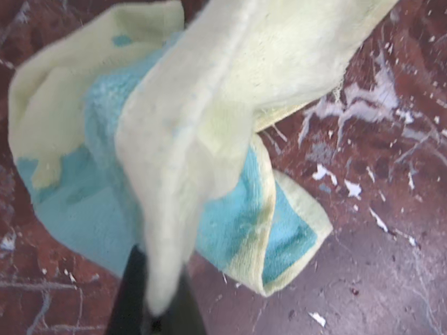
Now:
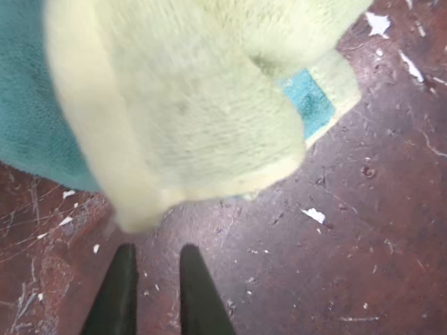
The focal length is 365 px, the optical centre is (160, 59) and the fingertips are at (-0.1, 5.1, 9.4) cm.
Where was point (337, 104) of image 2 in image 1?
[317, 231]
